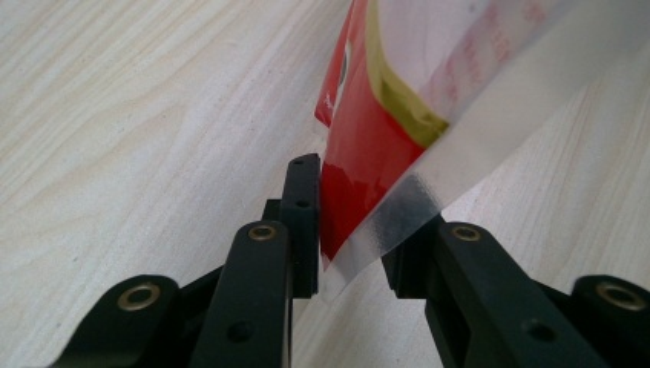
Given 10 cm, is pixel (x=155, y=172) nearer the camera than that? Reply YES or NO. -> NO
Tell me how far into the scene pixel (x=2, y=158) sits, measured from the camera. Give it in cm. Just the number. -> 13.3
Less than 30 cm from the camera: is that where pixel (x=538, y=192) is? Reply YES or NO. -> YES
